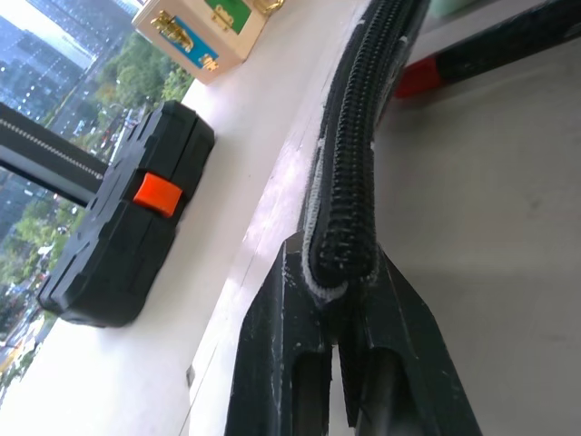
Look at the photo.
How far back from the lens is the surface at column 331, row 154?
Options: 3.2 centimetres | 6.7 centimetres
6.7 centimetres
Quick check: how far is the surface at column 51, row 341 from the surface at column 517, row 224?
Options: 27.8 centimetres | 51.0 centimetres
51.0 centimetres
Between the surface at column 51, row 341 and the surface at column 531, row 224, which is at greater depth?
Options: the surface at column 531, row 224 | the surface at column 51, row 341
the surface at column 51, row 341
